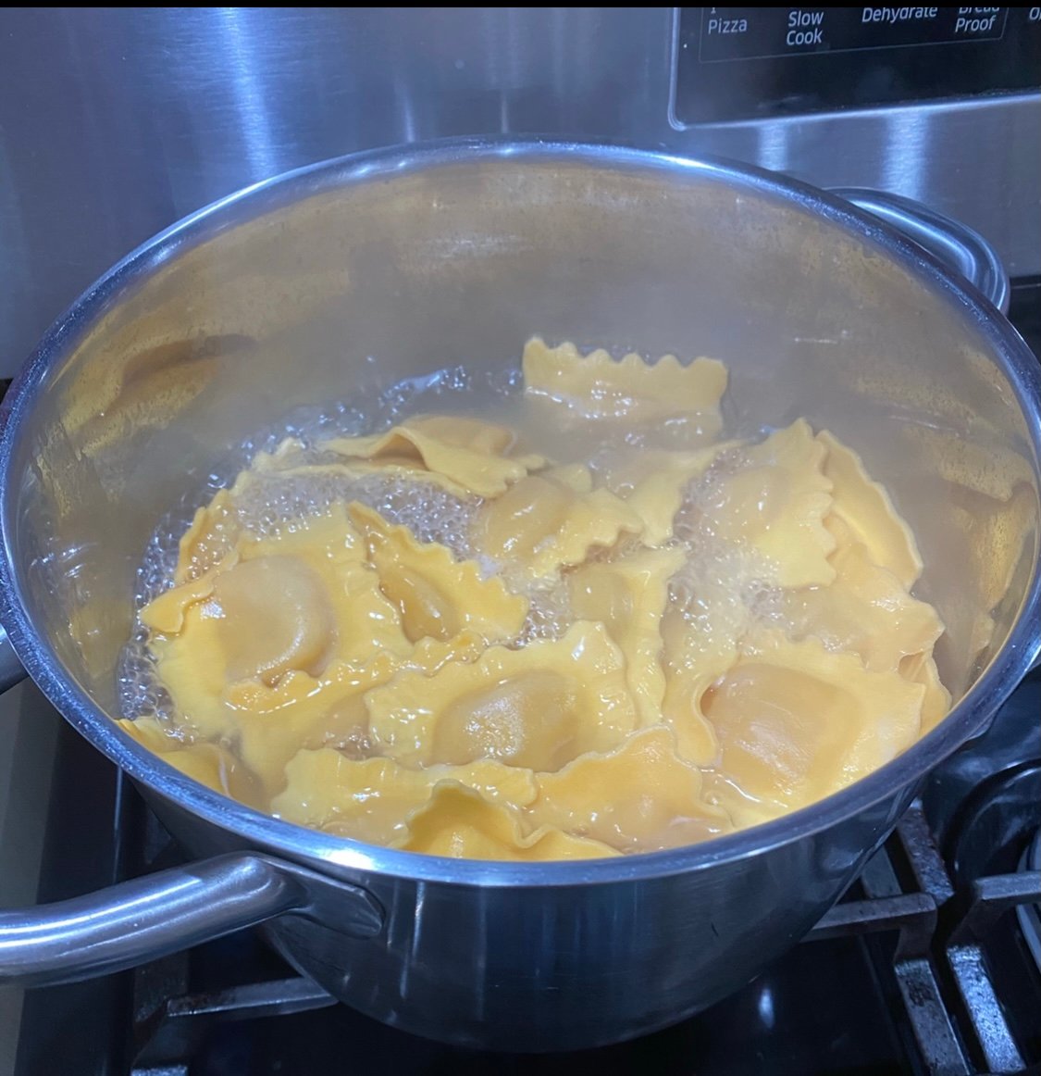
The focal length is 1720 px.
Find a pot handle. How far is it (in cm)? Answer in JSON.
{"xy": [938, 239], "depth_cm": 47.5}
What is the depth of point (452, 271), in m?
0.521
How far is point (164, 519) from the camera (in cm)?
52.5
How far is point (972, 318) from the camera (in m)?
0.447
